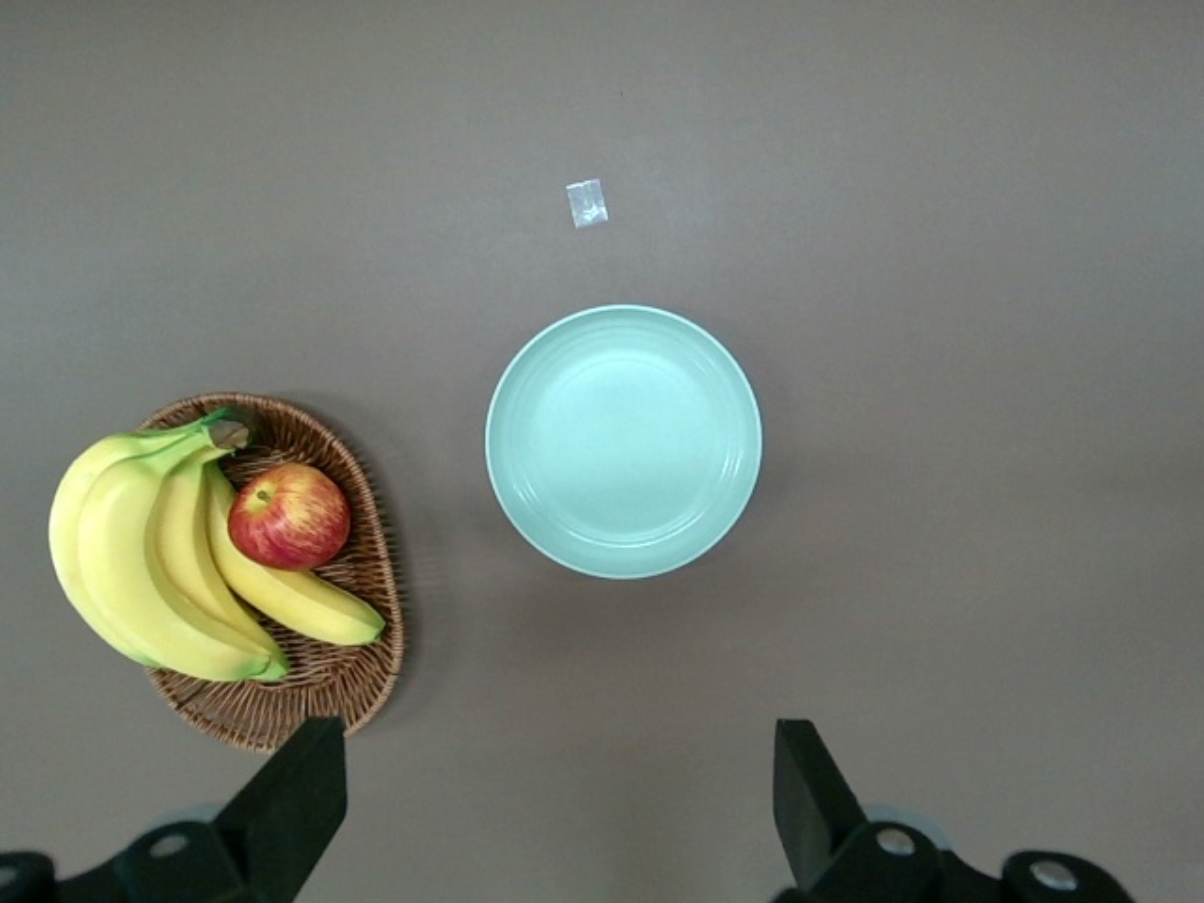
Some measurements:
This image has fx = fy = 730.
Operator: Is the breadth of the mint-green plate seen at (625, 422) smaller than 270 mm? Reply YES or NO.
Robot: YES.
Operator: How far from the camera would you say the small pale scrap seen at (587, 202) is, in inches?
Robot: Approximately 20.2 in.
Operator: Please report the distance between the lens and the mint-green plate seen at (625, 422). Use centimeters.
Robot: Approximately 53.5 cm.
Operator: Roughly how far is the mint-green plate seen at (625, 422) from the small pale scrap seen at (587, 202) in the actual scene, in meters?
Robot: Approximately 0.158 m.
